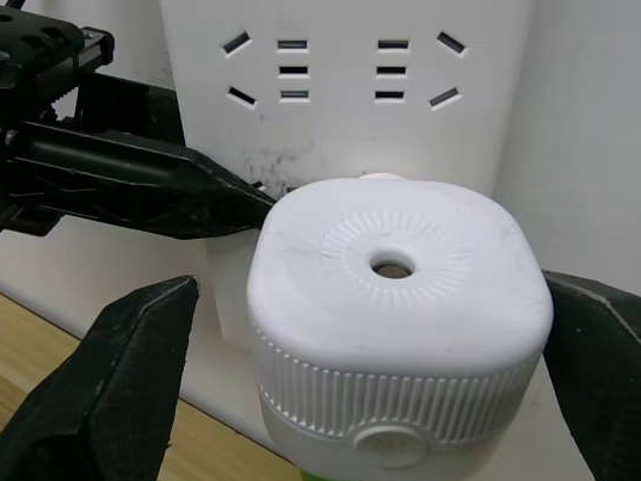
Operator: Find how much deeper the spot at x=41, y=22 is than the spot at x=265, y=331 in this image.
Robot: by 5.9 centimeters
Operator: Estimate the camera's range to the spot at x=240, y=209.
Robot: 12.8 centimeters, roughly.
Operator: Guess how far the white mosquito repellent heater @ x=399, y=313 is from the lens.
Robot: It's roughly 7.8 centimeters from the lens.
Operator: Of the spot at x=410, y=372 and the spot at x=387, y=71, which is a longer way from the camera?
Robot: That would be the spot at x=387, y=71.
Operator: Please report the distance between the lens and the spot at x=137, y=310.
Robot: Maybe 7.5 centimeters.
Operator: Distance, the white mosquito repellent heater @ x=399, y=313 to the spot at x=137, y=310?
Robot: They're about 4.3 centimeters apart.
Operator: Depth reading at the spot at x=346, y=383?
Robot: It's roughly 7.3 centimeters from the lens.
